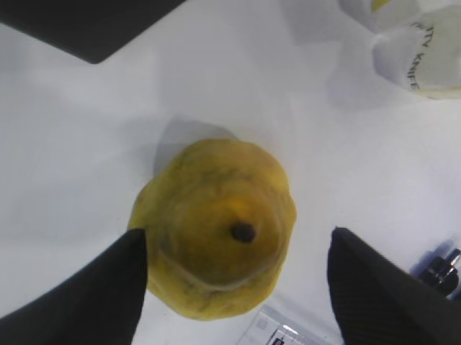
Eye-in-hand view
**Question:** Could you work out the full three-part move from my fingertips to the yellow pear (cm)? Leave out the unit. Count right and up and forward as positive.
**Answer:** (-0.6, 2.4, -1.5)

